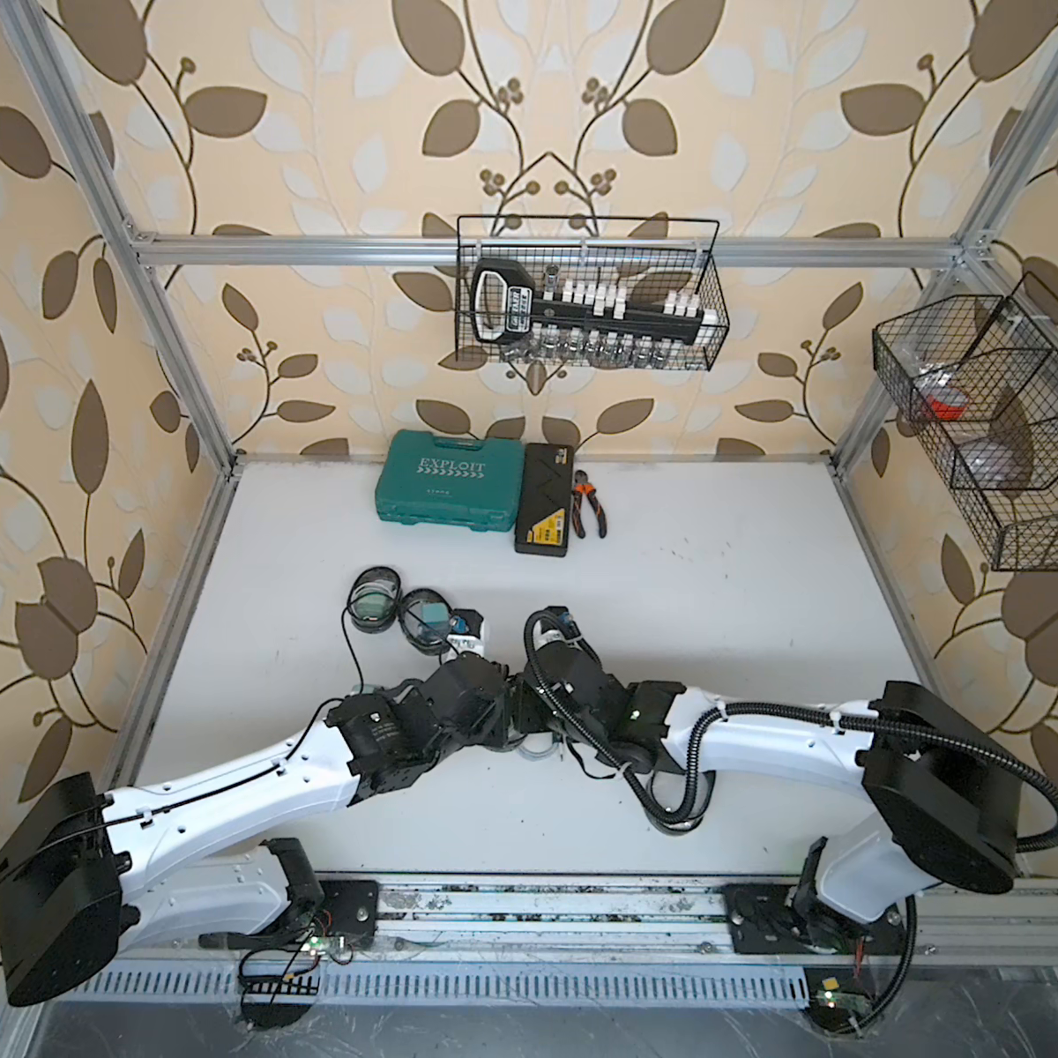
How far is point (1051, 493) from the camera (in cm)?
76.1
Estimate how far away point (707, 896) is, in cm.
77.7
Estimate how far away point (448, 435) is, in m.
1.224
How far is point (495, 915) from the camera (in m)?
0.767
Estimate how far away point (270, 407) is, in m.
1.182
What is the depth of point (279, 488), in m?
1.197
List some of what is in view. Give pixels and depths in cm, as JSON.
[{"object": "black socket set holder", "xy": [507, 304], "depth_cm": 86.0}, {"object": "aluminium front rail", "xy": [413, 910], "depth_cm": 76.6}, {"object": "red item in basket", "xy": [945, 396], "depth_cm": 81.2}, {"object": "orange black pliers", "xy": [582, 488], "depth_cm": 116.9}, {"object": "green plastic tool case", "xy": [428, 481], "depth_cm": 114.2}]
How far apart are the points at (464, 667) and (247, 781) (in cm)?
20.2
